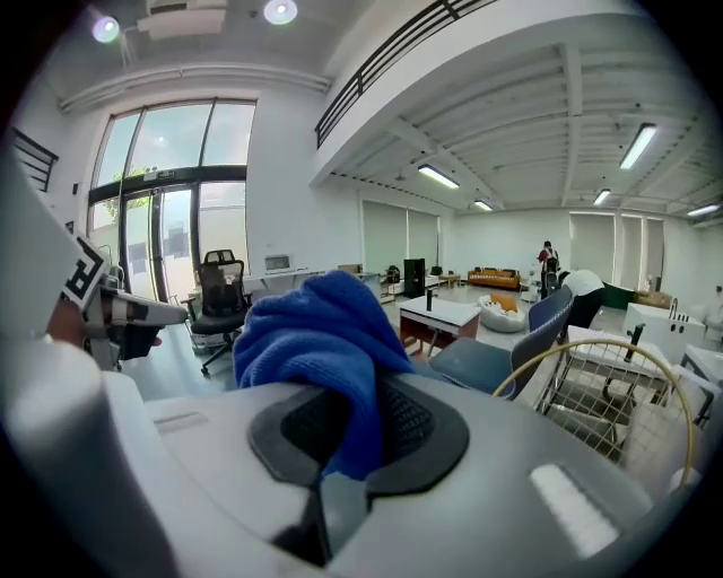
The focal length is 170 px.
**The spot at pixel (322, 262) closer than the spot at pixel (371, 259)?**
yes

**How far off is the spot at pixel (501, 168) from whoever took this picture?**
approx. 7.6 feet

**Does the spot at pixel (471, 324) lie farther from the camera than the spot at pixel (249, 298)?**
no

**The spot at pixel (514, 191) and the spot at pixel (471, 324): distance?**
approx. 14.3 feet

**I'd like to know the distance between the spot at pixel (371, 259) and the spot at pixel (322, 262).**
approx. 4.1 feet

